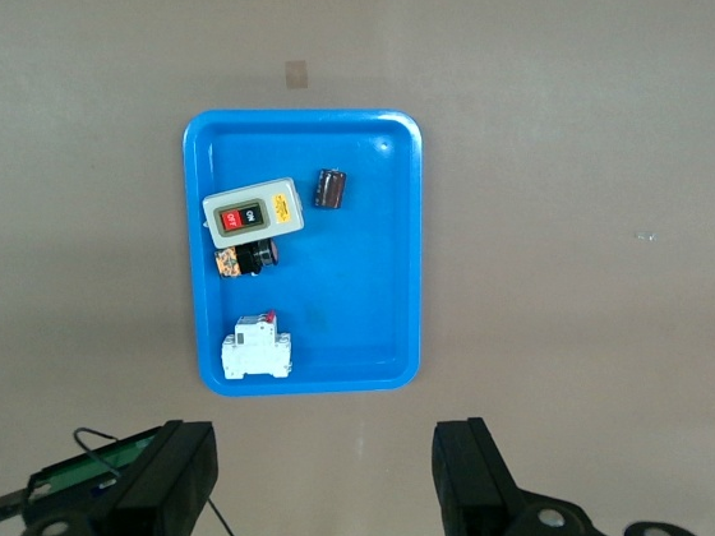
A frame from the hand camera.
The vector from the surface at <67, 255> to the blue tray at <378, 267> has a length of 36.7 cm.
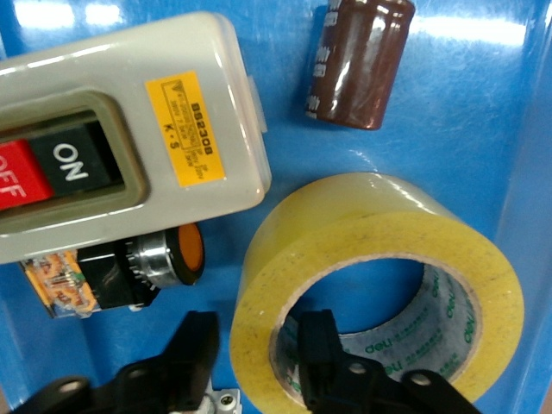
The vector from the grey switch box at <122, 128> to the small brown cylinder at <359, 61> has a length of 7.7 cm.
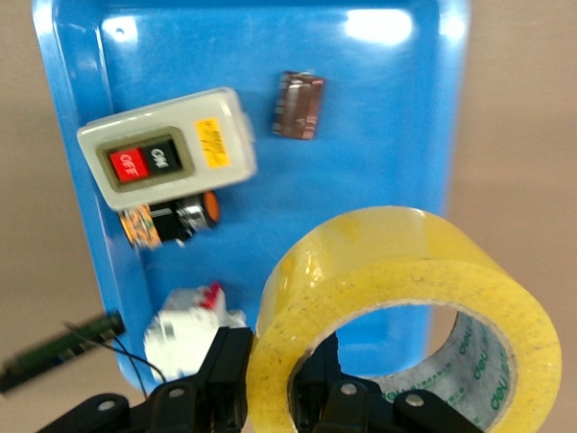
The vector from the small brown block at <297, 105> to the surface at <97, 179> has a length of 13.6 cm.
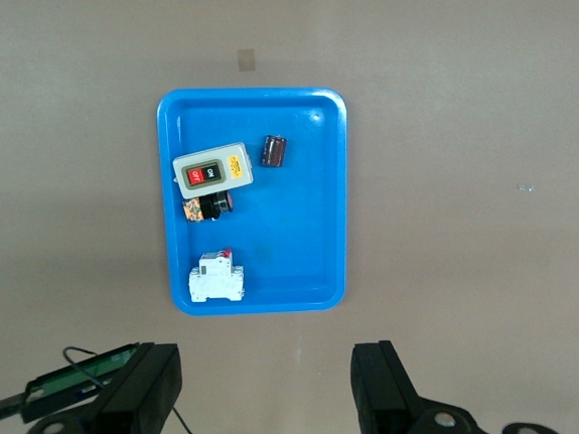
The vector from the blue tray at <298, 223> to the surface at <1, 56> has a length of 47.3 cm.
